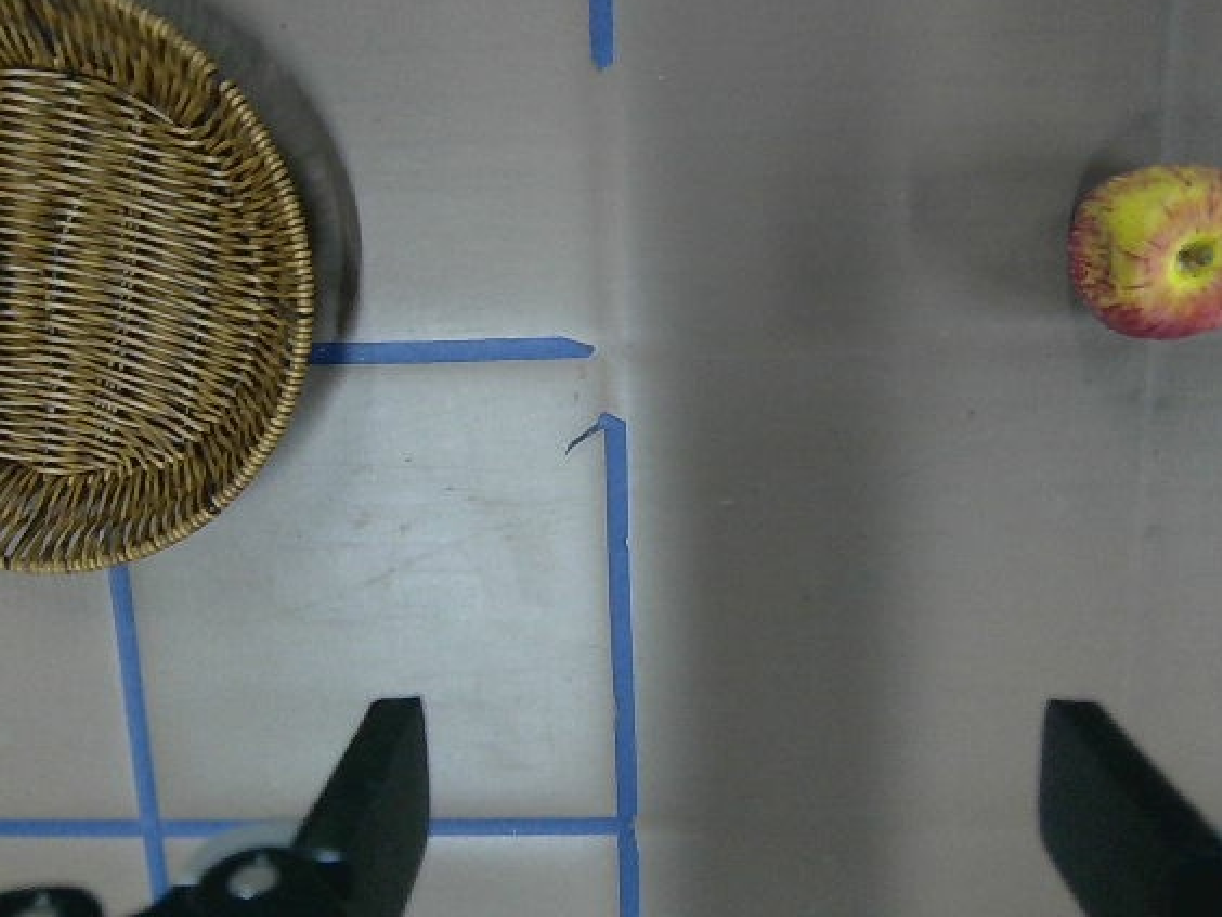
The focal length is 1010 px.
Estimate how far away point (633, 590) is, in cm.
47.5
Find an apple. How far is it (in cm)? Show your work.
Pixel: (1171, 243)
Edge pixels: (1172, 165), (1172, 337)
Apparent size = 337 - 165 = 172 px
Real size ≈ 6.6 cm
Distance = focal length · real size / apparent size = 1010 · 6.6 / 172 = 38.8 cm
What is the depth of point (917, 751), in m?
0.49
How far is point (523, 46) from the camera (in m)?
0.42
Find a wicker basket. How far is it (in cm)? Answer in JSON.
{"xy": [115, 395], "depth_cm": 45.1}
